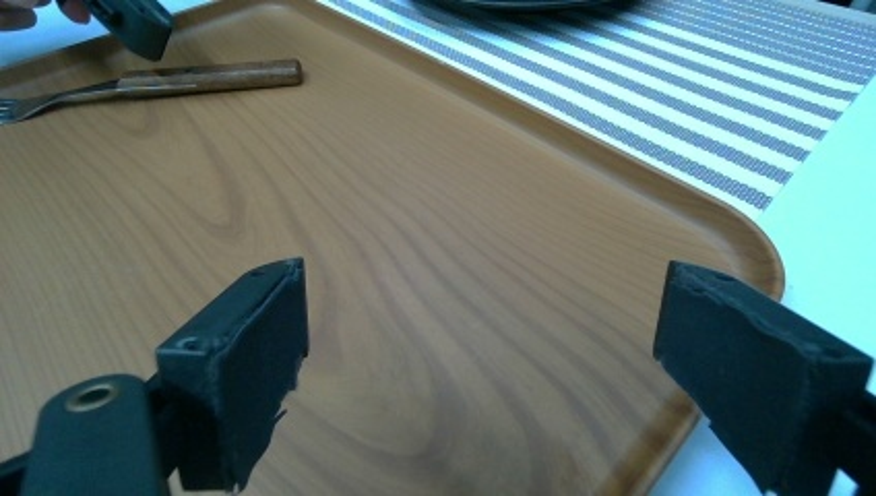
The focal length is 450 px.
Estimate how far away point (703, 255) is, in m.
0.17
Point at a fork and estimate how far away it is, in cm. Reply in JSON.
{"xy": [174, 81], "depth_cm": 25.6}
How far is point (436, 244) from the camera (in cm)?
17.9
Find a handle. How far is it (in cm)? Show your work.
Pixel: (277, 73)
Opposite edges: (116, 85), (300, 72)
Size in pixels = √((300 − 116)² + (85 − 72)²) = 184 px
Real size ≈ 10.6 cm
Distance from the camera = focal length × real size / size in pixels = 450 × 10.6 / 184 = 25.9 cm
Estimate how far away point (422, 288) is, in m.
0.17
